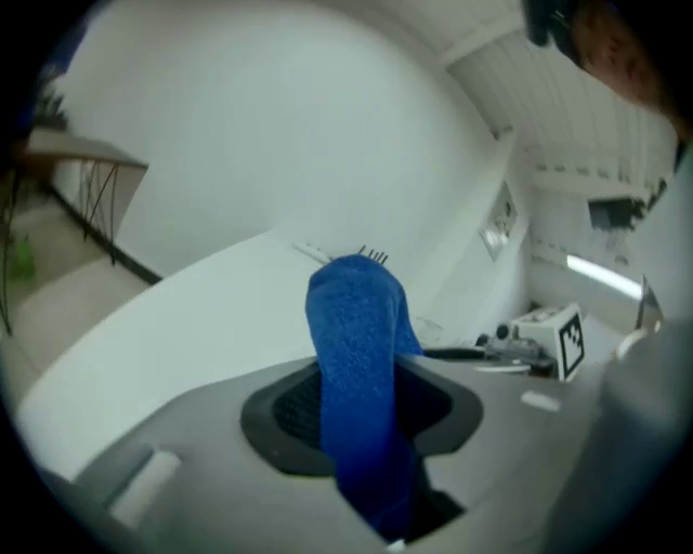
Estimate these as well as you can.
Estimate the distance between the camera and point (429, 227). Answer in millimetres. A rough figure will do. Leave out the unit. 1132
Give the depth of point (208, 264) relative to the camera. Answer in millimetres. A rough figure will do. Leave out the unit. 247
Is point (358, 351) set back farther from the camera than point (457, 338)? No.
Which one is closer to the lens, point (389, 371) or point (447, 320), in this image? point (389, 371)
Checking: how far is point (321, 364) from my camera right now? Answer in millimetres. A rough figure will do. Leave out the unit. 90
Distance, point (208, 264) to point (447, 320)? Answer in millimetres. A rough figure will do. Leave out the unit. 1543
need distance point (358, 351) to point (429, 227)
Answer in millimetres. A rough figure will do. Leave out the unit. 1259
